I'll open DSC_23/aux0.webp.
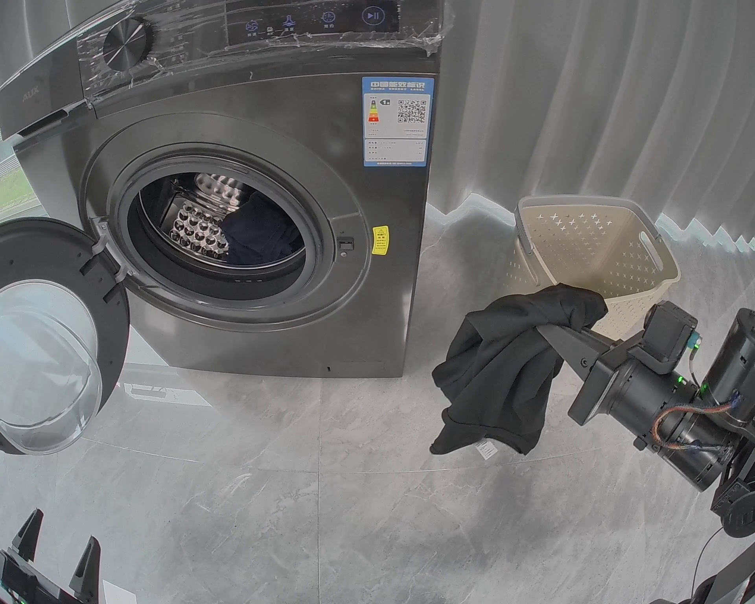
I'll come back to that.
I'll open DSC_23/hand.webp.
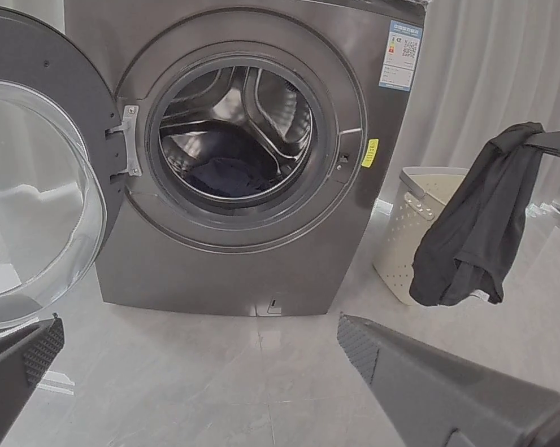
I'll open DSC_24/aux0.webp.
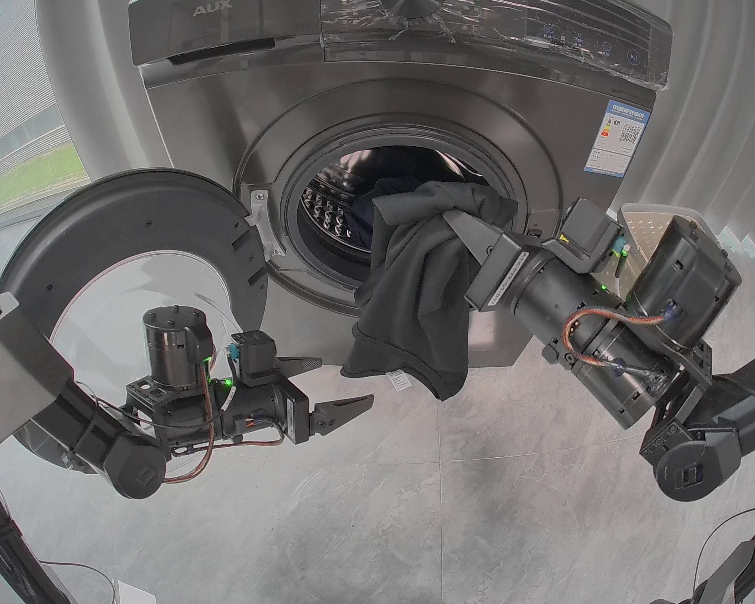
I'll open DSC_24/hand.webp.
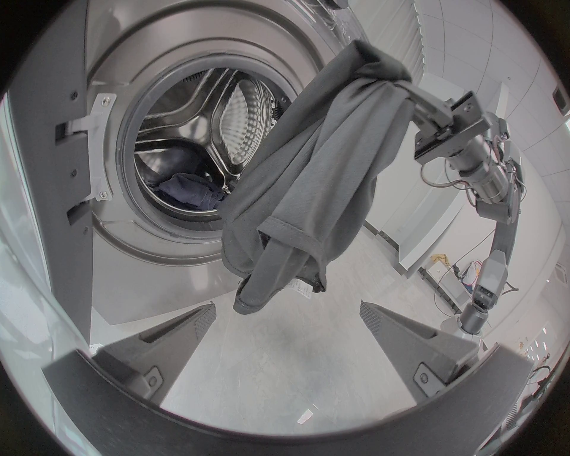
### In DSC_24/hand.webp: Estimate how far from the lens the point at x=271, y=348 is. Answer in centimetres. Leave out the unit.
43.4

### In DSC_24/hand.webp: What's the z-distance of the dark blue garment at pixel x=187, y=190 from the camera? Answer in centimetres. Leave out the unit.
37.7

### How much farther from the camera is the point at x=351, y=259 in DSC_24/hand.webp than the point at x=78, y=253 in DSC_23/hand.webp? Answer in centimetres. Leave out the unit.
90.5

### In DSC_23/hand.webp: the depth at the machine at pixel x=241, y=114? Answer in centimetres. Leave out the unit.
72.9

